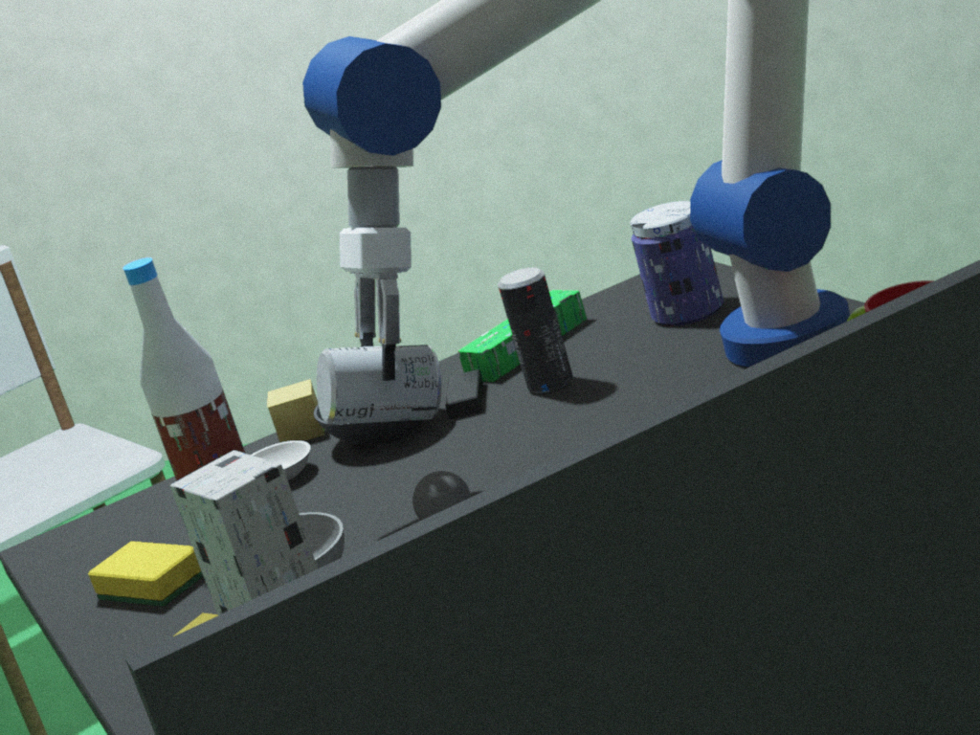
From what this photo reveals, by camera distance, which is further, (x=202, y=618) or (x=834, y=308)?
(x=834, y=308)

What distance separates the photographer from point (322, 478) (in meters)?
1.920

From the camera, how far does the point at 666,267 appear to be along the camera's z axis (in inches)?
79.54

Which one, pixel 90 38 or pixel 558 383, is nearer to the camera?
pixel 558 383

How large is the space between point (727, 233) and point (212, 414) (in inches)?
21.94

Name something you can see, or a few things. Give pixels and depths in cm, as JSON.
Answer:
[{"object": "sponge", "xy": [146, 573], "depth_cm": 172.9}, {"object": "jar", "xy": [675, 266], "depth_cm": 201.8}]

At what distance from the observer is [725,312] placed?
2051mm

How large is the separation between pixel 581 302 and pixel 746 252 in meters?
0.376

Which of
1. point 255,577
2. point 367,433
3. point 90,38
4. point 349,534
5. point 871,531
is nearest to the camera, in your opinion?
point 871,531

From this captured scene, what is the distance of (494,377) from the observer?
2.047 m

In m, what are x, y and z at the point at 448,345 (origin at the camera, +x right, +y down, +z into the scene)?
(-0.103, -0.056, 4.387)

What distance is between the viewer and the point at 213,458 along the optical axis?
5.875 feet

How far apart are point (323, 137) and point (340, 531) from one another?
268.0 cm

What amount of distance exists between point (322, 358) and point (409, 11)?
2.494m

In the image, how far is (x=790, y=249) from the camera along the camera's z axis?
181.8 cm

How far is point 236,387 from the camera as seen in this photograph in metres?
4.504

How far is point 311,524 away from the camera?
1.711m

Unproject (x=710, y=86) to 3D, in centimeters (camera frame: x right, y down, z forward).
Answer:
(50.6, -64.4, 406.1)
